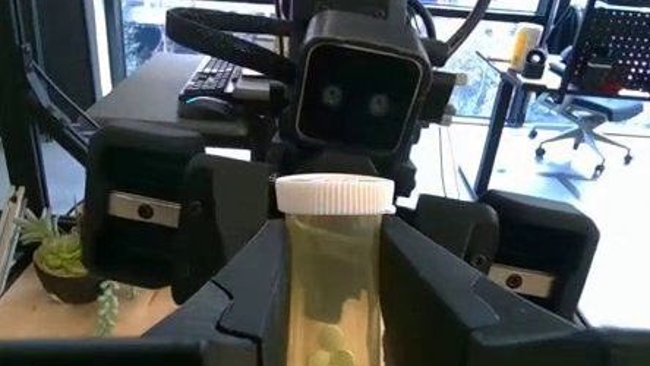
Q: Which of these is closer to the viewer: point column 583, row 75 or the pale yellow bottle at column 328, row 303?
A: the pale yellow bottle at column 328, row 303
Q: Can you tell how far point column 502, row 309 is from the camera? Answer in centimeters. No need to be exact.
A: roughly 7 centimeters
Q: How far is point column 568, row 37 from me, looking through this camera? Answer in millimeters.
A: roughly 2264 millimeters
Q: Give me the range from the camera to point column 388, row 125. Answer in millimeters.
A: roughly 193 millimeters
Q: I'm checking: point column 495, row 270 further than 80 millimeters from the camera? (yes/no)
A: yes
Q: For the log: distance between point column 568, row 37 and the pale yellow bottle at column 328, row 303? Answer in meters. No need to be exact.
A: roughly 2.54 meters
